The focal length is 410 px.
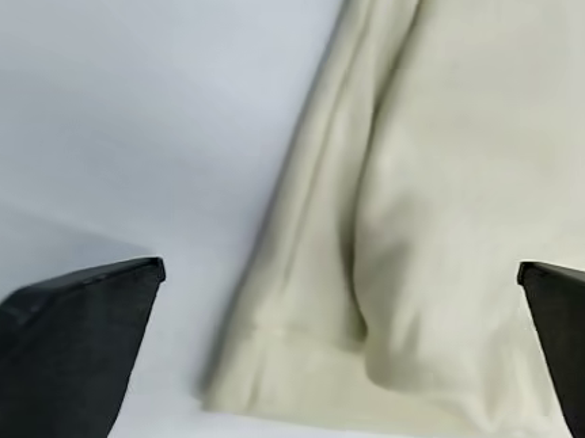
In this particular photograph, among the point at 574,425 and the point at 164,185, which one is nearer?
the point at 574,425

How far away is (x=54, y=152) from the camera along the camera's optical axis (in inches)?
4.00

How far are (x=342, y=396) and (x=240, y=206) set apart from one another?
70mm

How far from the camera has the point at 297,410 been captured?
12.4 cm

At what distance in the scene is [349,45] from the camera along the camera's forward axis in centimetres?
13.1

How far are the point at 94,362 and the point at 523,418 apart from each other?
0.567ft

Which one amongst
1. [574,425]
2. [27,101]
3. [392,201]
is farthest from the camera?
[392,201]

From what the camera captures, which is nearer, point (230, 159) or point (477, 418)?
point (230, 159)

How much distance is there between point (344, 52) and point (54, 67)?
0.250 ft

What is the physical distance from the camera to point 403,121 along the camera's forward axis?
13.4 centimetres

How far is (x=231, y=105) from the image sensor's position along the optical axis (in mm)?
117

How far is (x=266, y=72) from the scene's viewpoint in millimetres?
122

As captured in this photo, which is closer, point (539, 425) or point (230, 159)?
point (230, 159)

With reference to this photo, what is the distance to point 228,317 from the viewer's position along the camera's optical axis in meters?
0.116

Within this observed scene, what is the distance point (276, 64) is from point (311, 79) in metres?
0.011

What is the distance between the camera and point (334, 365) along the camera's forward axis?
0.423ft

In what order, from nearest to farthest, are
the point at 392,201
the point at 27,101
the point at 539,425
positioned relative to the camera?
1. the point at 27,101
2. the point at 392,201
3. the point at 539,425

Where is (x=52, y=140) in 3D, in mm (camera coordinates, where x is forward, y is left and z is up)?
(102, 53, 17)

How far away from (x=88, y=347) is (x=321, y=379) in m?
0.073

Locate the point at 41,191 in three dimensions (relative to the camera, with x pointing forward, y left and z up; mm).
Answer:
(100, 55, 6)

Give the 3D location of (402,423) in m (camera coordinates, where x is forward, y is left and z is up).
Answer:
(0.140, -0.039, -0.074)

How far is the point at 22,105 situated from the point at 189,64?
0.125 feet

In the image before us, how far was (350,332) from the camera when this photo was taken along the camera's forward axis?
0.429ft
